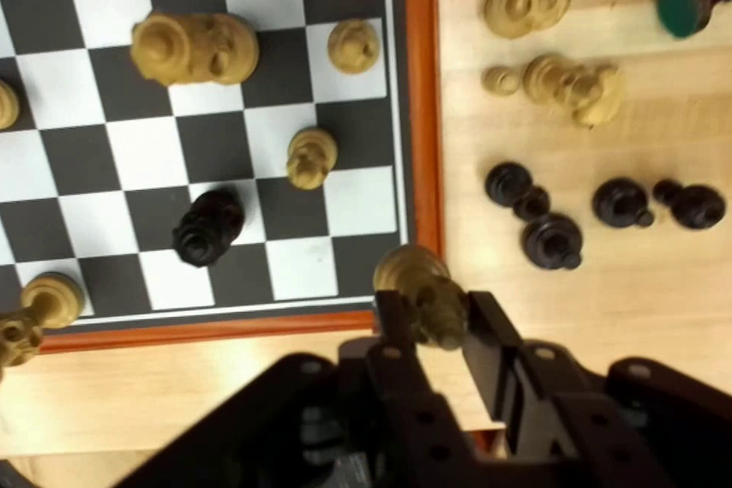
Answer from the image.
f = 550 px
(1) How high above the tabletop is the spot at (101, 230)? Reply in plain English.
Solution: The spot at (101, 230) is 1.6 cm above the tabletop.
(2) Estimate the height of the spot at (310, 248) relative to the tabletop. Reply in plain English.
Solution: Relative to the tabletop, the height of the spot at (310, 248) is 1.8 cm.
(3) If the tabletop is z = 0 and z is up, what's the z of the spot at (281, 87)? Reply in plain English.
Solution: Measured up from the tabletop, the spot at (281, 87) is at 1.8 cm.
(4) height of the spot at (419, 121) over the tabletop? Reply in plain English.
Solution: Measured up from the tabletop, the spot at (419, 121) is at 1.8 cm.
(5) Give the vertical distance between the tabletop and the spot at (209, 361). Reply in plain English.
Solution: Relative to the tabletop, the height of the spot at (209, 361) is 0.0 cm.
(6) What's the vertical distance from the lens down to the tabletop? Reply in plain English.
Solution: The lens's height over the tabletop is 33.3 cm.
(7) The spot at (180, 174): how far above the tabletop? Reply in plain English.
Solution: Relative to the tabletop, the height of the spot at (180, 174) is 1.7 cm.
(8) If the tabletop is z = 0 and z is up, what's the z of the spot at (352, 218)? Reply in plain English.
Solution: Relative to the tabletop, the height of the spot at (352, 218) is 1.9 cm.
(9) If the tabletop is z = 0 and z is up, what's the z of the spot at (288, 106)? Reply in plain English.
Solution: Measured up from the tabletop, the spot at (288, 106) is at 1.8 cm.
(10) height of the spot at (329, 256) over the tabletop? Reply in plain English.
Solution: Relative to the tabletop, the height of the spot at (329, 256) is 1.8 cm.
